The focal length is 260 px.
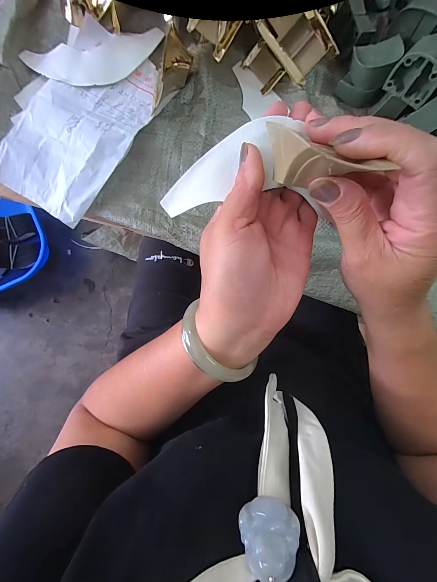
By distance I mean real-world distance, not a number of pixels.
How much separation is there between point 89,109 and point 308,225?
10.84 inches

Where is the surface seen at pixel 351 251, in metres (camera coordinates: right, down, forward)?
(0.082, -0.024, 0.162)

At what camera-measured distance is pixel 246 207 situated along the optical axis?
163mm

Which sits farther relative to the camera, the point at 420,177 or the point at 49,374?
the point at 49,374

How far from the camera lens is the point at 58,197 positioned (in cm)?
28.6

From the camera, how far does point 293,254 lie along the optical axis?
7.19 inches

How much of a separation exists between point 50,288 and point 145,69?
3.029 ft

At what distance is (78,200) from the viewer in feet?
0.913

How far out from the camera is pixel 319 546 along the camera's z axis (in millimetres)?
136

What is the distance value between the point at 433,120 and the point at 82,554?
441mm

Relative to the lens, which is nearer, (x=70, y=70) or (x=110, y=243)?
(x=70, y=70)

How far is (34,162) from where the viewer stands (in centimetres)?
29.1

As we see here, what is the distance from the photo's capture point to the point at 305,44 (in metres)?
0.281

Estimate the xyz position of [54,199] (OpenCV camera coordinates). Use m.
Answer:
(-0.178, -0.099, 0.286)

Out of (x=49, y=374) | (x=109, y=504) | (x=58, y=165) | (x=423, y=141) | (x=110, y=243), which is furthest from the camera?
(x=49, y=374)

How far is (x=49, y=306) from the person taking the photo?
1.005m

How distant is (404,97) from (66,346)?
1130mm

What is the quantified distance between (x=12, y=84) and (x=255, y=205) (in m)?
0.344

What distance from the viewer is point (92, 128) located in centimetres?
28.0

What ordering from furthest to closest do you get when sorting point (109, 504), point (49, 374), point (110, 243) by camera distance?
point (49, 374), point (110, 243), point (109, 504)

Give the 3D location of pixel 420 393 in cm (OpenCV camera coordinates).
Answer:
(17.1, 8.7, 22.3)

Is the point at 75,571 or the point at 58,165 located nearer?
the point at 75,571

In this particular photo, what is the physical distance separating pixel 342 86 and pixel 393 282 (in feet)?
0.898
